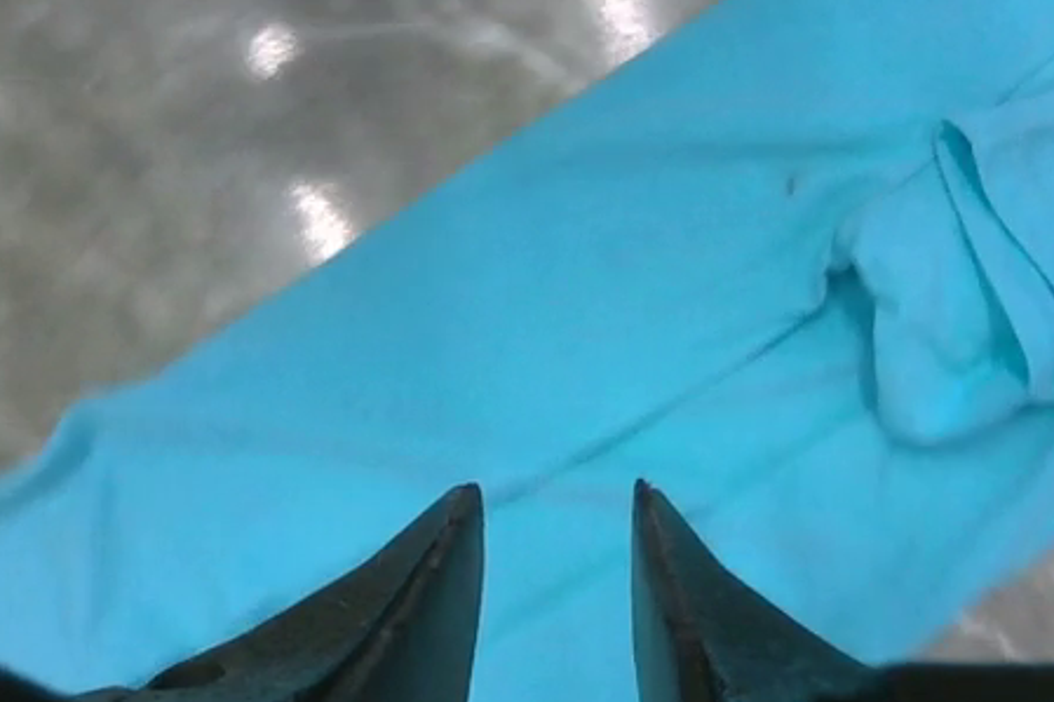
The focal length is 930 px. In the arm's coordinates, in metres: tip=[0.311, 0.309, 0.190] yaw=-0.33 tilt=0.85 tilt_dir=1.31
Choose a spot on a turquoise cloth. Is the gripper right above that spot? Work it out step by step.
Turquoise cloth: at (921, 247)
Spot straight below the gripper: (614, 435)
Error right in the image: about 0.100 m
Error up in the image: about 0.063 m
Image right, in the arm's axes = (cos(yaw), sin(yaw)) = (cos(-0.33), sin(-0.33)) = (0.946, -0.324)
Image up, in the arm's axes = (-sin(yaw), cos(yaw)) = (0.324, 0.946)
Move = error right * image right + error up * image up = 0.100 * (0.946, -0.324) + 0.063 * (0.324, 0.946) = (0.115, 0.027) m
New position = tip + move = (0.311, 0.309) + (0.115, 0.027) = (0.426, 0.336) m
Length of the move = sqrt(0.115^2 + 0.027^2) = 0.118 m
Lined up (within 0.02 m)? 0.118 >= 0.02, so no
